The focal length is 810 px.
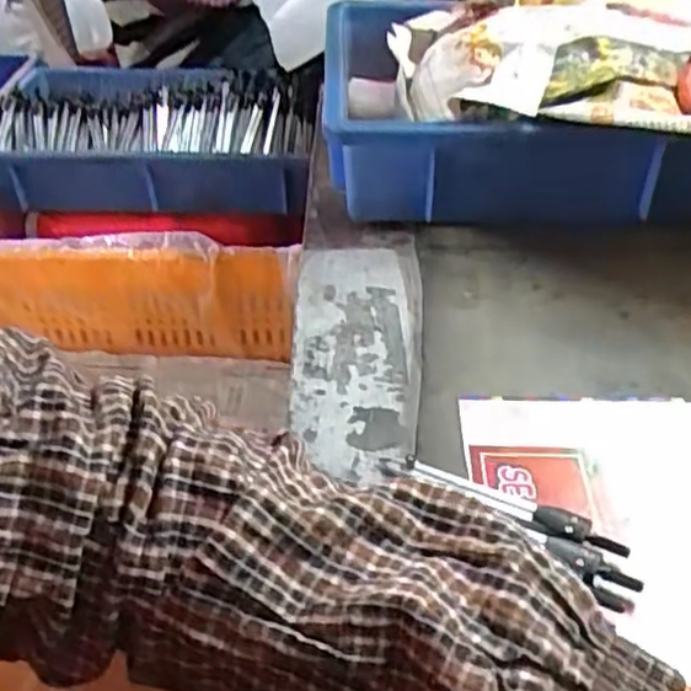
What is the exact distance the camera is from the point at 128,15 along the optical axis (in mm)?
1263

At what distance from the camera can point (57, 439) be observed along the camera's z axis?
259 mm

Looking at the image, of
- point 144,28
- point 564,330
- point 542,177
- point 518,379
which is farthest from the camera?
point 144,28

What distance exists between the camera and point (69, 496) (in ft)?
0.82

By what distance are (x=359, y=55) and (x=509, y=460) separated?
0.47m

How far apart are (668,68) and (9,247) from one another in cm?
58.8

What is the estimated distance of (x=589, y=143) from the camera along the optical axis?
1.667ft

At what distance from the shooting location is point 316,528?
25.1cm

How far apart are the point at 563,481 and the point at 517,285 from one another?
6.66 inches

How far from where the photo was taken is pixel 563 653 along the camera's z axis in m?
0.22

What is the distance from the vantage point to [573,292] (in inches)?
19.79

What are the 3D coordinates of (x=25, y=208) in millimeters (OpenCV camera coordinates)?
(-372, -159, 963)

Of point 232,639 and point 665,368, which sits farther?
point 665,368

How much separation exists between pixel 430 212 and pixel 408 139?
0.07 meters

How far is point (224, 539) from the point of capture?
9.53 inches

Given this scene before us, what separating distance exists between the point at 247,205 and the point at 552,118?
476 mm

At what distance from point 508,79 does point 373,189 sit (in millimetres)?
113

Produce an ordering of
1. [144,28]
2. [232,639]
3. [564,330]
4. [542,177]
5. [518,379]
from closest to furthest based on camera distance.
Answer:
[232,639], [518,379], [564,330], [542,177], [144,28]

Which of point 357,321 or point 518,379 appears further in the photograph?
point 357,321

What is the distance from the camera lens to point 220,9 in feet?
3.67

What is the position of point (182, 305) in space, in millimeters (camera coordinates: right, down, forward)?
(-159, -39, 800)

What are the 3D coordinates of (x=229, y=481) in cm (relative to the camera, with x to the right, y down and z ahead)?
(-3.7, 4.4, 26.0)

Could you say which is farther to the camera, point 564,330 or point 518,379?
point 564,330
